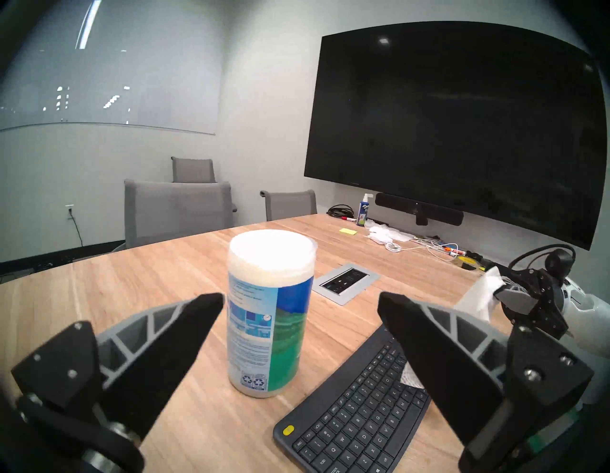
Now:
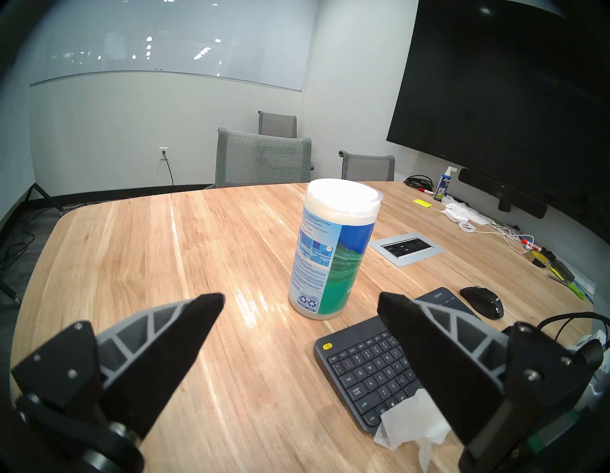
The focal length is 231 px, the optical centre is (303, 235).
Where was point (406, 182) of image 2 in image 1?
[329, 213]
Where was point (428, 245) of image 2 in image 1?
[364, 274]
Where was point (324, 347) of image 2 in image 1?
[285, 433]
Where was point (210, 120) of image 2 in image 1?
[119, 171]
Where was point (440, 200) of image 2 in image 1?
[363, 225]
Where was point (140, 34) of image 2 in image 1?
[51, 85]
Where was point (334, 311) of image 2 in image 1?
[286, 382]
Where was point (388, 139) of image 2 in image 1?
[306, 175]
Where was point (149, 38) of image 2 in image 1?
[59, 88]
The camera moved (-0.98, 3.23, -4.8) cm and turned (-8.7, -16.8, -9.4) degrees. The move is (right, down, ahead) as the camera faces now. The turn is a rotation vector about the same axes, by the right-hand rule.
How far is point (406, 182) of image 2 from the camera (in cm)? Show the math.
Same point in image 1: (329, 213)
Lens distortion: small
Corrected for the turn = (329, 213) rotated by (8.7, 16.8, 9.4) degrees = (411, 184)
Disparity in x = 411 - 406 = 5 px, too small to triangulate
Depth by eye ≈ 139.3 cm
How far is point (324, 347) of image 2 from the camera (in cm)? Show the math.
Same point in image 1: (285, 433)
Lens distortion: too large to triangulate
Depth by eye ≈ 31.9 cm
